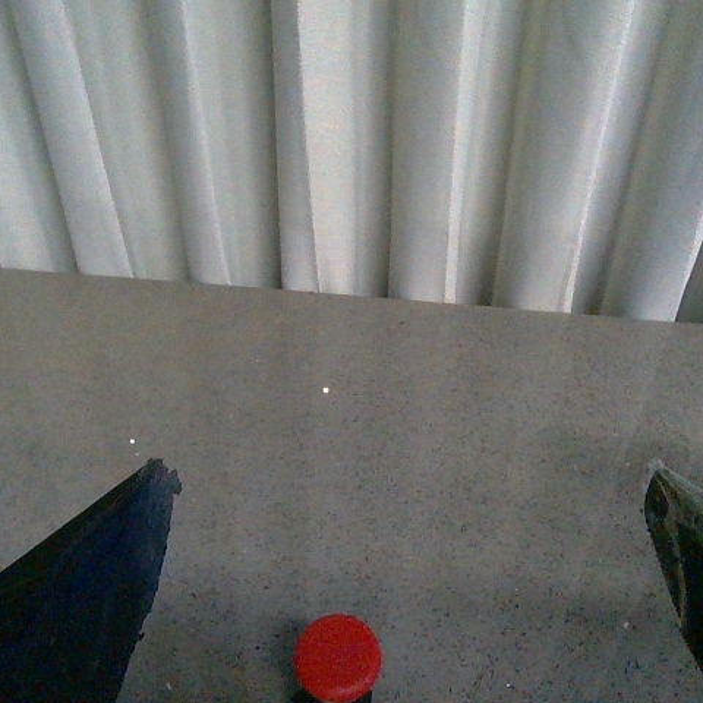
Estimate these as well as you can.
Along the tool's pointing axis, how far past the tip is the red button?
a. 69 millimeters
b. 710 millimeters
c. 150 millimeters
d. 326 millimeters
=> a
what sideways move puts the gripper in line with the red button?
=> Left by 14 millimeters
